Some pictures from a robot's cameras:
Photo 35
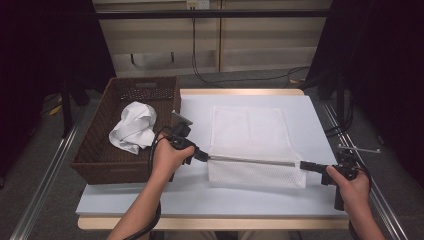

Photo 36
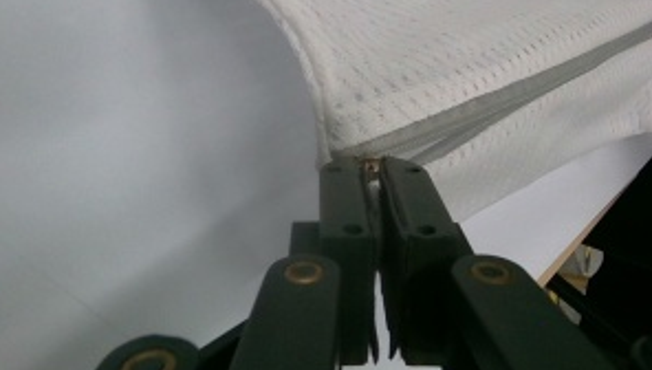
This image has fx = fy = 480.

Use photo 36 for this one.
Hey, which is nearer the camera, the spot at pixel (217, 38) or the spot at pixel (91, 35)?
the spot at pixel (91, 35)
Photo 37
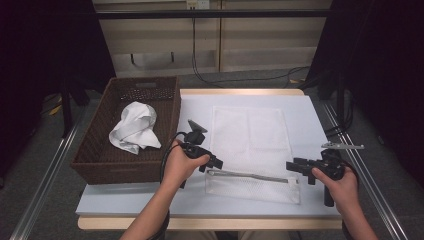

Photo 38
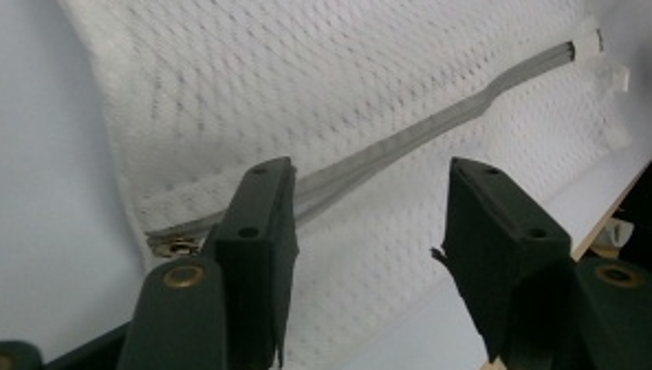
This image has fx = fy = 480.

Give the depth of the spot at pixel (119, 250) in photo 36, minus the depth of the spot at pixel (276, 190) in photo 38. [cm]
5.9 centimetres
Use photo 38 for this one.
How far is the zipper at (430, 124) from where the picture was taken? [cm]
20.6 centimetres
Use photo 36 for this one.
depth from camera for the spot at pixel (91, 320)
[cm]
14.7 centimetres
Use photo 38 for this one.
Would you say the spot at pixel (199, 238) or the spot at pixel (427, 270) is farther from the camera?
the spot at pixel (427, 270)
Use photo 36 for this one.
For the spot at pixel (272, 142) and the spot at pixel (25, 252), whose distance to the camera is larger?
the spot at pixel (272, 142)
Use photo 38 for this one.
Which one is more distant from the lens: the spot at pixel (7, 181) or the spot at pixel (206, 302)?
the spot at pixel (7, 181)
